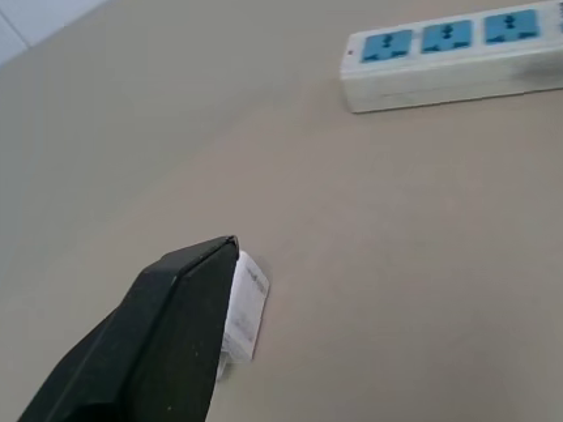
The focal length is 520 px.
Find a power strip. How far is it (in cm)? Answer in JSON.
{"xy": [561, 43], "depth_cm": 29.8}
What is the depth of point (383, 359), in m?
0.24
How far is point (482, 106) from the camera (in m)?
0.33
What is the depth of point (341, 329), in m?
0.26
